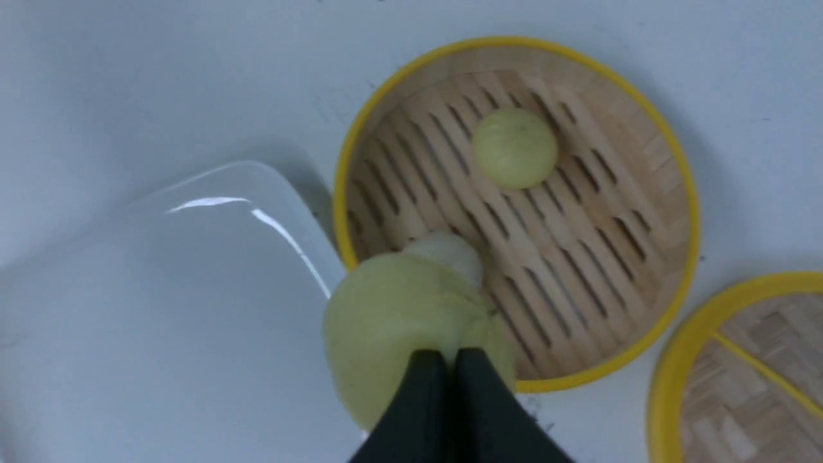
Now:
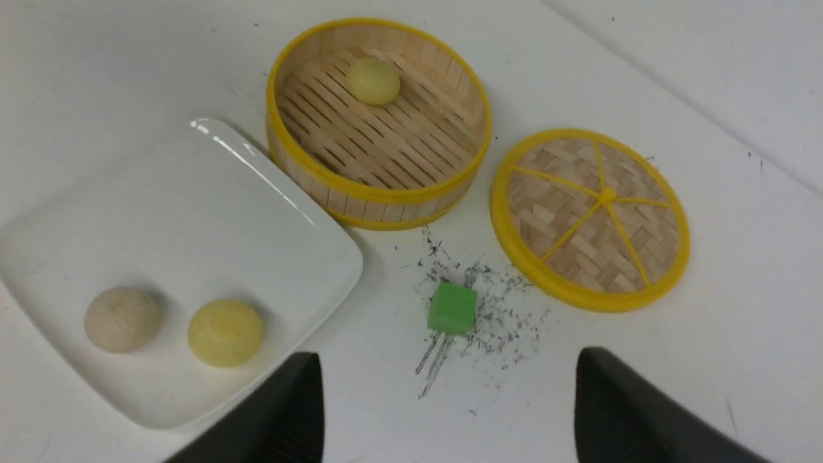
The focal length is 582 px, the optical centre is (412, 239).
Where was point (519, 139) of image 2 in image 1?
[747, 257]
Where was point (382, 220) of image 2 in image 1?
hidden
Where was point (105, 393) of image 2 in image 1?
out of view
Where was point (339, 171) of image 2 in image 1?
hidden
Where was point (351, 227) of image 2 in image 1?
hidden
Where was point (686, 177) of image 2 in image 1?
out of view
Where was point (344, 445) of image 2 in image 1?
out of view
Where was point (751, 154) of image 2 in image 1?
out of view
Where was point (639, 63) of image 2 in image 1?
out of view
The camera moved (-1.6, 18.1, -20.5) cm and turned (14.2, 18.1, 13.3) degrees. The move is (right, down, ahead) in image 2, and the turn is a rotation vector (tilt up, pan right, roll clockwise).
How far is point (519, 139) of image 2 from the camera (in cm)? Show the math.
In image 1: (747, 257)
Lens distortion: small
Corrected for the turn = (747, 257) rotated by (-14.2, -18.1, -13.3) degrees = (551, 343)
Disparity in y = 343 - 139 = 204 px
Pixels from centre = 343 - 239 = 104 px
Depth = (focal length * move down - pixels from centre * move ahead) / disparity = (582 * 18.1 - 104 * (-20.5)) / 204 = (10534.2 - (-2132)) / 204 = 12666.2 / 204 = 62.1 cm
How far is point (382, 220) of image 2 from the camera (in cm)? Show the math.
In image 1: hidden, so can't triangulate
Depth by eye ≈ 51.5 cm
